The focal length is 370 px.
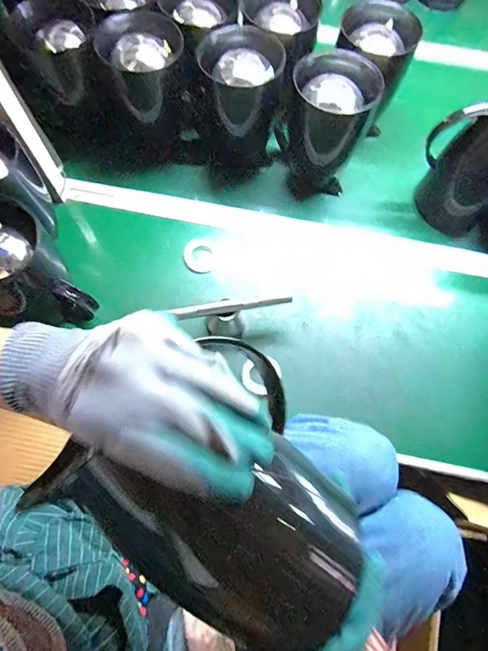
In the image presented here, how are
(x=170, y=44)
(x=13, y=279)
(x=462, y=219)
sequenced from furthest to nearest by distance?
1. (x=462, y=219)
2. (x=170, y=44)
3. (x=13, y=279)

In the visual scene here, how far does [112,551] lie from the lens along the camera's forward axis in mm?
390

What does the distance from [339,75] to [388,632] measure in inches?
27.58

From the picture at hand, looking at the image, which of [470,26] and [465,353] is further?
[470,26]

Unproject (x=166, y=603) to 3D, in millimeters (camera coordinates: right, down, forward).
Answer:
(-91, 327, 440)

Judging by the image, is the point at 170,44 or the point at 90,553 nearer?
the point at 90,553

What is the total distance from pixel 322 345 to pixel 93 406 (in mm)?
463

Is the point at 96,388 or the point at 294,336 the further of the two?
the point at 294,336

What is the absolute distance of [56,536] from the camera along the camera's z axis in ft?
1.257

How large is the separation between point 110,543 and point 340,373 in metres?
0.376

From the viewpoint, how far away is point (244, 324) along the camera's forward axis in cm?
59.4

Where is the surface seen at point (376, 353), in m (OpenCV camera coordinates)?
(0.209, 0.044, 0.589)

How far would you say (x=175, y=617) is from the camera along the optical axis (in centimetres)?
43.1

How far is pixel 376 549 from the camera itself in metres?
0.376

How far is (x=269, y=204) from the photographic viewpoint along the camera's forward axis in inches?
29.52

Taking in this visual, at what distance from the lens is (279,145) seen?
0.681 metres

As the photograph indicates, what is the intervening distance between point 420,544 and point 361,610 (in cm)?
16.6

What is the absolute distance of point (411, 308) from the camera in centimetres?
64.6

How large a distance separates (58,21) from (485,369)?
0.875 meters

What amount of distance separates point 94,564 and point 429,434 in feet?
1.537

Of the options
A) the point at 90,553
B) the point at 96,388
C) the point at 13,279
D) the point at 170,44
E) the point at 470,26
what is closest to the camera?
the point at 96,388

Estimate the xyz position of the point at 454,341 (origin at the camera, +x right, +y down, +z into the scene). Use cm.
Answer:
(34.0, 2.6, 60.4)

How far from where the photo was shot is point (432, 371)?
0.586 m
